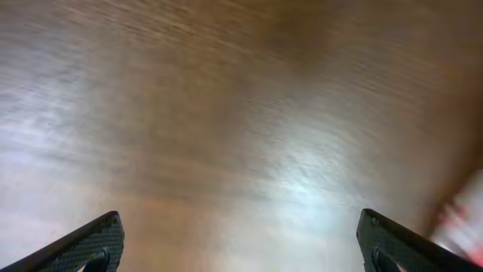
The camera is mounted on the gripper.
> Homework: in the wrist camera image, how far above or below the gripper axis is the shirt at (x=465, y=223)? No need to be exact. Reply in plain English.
Looks like 5 centimeters down.
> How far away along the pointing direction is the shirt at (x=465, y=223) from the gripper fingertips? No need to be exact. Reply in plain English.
I'd say 5 centimeters.
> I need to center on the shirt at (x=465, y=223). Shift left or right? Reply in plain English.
From what I can see, right.
